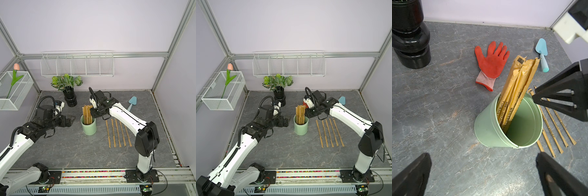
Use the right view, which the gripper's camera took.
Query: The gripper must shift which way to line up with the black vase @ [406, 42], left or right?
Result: Left
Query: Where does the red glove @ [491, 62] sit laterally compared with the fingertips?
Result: Right: 3.9 cm
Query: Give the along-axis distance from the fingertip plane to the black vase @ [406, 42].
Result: About 22.6 cm
